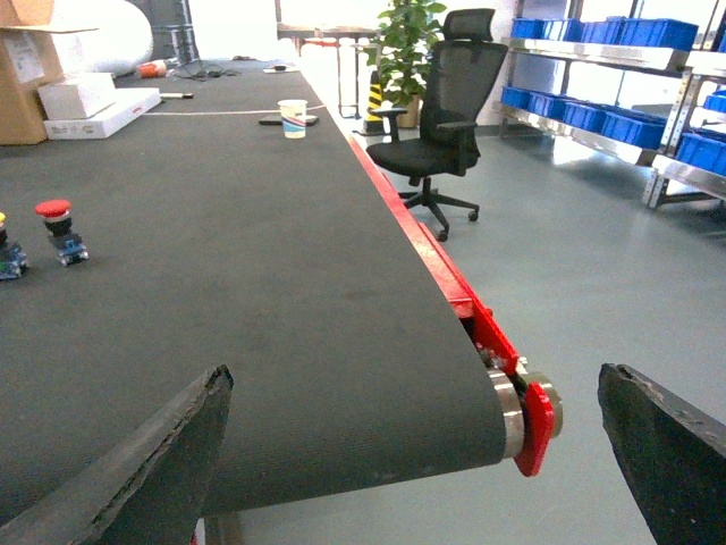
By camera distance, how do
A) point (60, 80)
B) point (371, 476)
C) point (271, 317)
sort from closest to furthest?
1. point (371, 476)
2. point (271, 317)
3. point (60, 80)

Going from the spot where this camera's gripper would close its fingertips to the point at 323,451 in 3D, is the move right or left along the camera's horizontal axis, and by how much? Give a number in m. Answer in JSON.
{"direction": "left", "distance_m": 0.048}

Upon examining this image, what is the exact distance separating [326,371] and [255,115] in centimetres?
123.5

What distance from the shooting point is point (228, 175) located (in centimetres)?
93.6

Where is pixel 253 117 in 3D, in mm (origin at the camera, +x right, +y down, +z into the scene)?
(-365, -513, 1416)

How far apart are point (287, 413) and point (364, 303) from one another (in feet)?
0.585

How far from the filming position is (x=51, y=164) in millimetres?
985

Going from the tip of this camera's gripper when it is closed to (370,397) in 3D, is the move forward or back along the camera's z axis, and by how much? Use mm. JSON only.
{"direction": "forward", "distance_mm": 307}

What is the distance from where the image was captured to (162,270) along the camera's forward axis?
1.944 ft

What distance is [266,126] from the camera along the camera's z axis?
51.38 inches

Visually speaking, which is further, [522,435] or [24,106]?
[24,106]

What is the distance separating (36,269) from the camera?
58.8 centimetres

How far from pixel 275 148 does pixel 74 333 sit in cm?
74.5

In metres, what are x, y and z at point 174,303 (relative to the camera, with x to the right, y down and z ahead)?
(-0.227, 0.025, 0.526)

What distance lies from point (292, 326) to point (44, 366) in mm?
236

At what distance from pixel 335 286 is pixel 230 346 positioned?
15.4cm

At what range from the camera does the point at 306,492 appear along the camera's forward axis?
14.78 inches

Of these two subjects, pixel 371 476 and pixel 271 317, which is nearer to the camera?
pixel 371 476

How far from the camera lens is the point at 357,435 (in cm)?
38.6

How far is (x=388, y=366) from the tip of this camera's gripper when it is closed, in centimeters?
34.6

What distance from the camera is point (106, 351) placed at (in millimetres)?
453

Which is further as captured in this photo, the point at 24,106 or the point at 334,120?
the point at 334,120

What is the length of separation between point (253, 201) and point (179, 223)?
13.9 cm

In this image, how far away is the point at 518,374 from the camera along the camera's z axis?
45.9 cm

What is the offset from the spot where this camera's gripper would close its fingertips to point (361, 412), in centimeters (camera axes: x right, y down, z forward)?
(-1.7, 9.0, 29.4)

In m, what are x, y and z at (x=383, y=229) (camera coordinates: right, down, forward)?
(0.020, -0.082, 0.717)

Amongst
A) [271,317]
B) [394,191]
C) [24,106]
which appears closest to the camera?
[271,317]
